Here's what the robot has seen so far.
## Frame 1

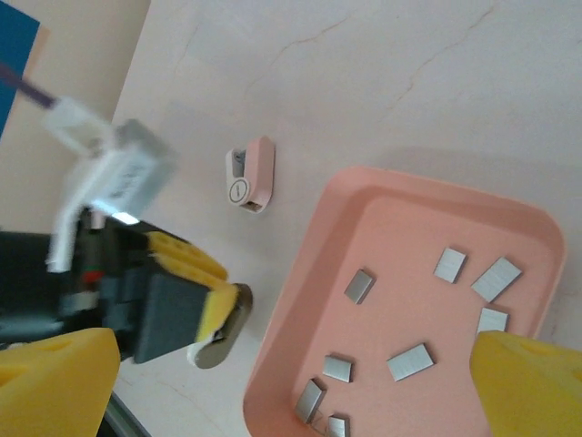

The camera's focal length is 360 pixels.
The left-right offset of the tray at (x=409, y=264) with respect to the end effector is 7 cm to the right.
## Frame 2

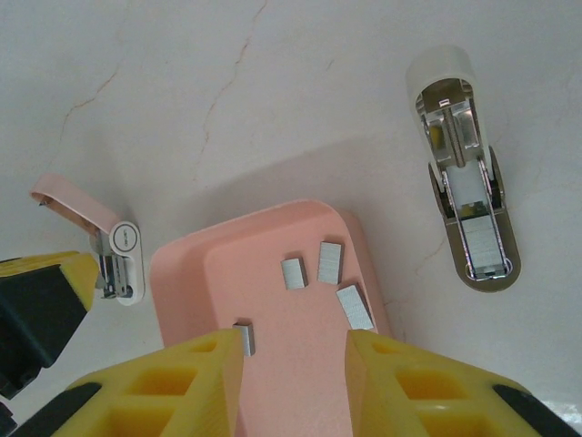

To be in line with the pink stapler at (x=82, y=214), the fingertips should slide 14 cm to the left.
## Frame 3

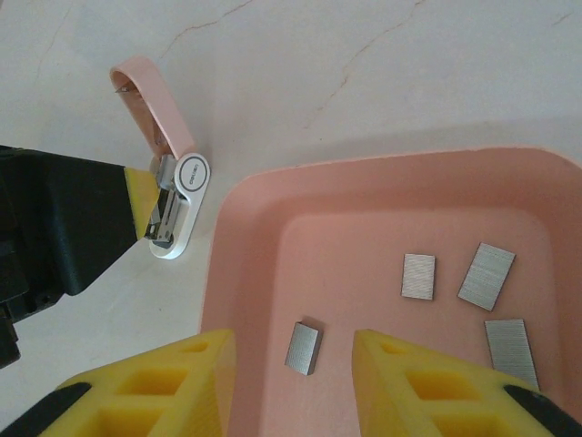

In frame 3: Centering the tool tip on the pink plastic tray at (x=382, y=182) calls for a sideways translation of 3 cm to the right.
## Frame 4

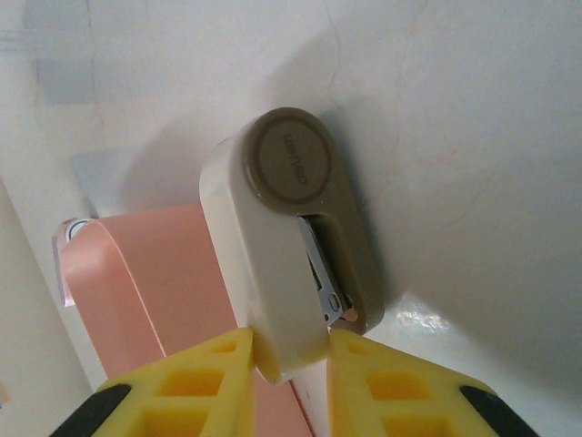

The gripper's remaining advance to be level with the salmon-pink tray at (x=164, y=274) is 3 cm.
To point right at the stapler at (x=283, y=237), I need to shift 0 cm to the left and 3 cm up.
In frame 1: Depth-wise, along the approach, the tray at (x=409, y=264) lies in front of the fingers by 12 cm.
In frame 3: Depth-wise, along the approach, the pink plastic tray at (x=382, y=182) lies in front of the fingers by 6 cm.
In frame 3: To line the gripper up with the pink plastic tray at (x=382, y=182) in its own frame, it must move 2 cm up.
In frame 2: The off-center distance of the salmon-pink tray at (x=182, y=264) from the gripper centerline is 7 cm to the left.
